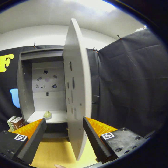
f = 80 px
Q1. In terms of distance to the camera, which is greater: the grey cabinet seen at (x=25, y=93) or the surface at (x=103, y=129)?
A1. grey cabinet seen at (x=25, y=93)

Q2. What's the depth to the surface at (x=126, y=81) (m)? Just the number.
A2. 0.855

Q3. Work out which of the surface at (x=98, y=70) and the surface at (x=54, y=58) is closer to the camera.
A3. surface at (x=54, y=58)

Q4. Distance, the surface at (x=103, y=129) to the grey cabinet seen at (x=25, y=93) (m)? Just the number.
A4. 0.622

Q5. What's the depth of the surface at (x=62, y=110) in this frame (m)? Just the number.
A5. 0.748

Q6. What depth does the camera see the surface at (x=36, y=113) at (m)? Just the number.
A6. 0.591

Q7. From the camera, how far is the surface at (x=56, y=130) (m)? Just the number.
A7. 0.565

